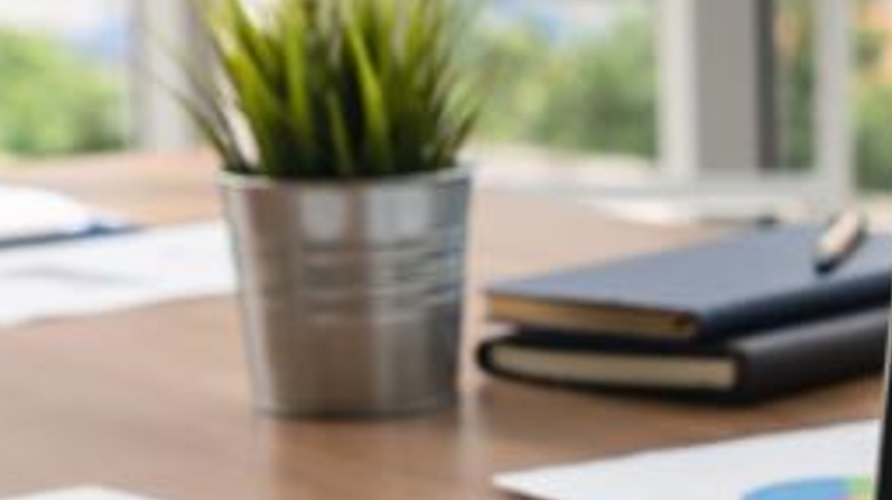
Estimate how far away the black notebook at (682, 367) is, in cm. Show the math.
Edge pixels: (481, 369), (888, 346)
Real size ≈ 21.7 cm
Size in pixels = sqrt((888 - 481)^2 + (369 - 346)^2) = 408 px
Focal length ≈ 2950 px
Depth = focal length * real size / size in pixels = 2950 * 21.7 / 408 = 156.9 cm
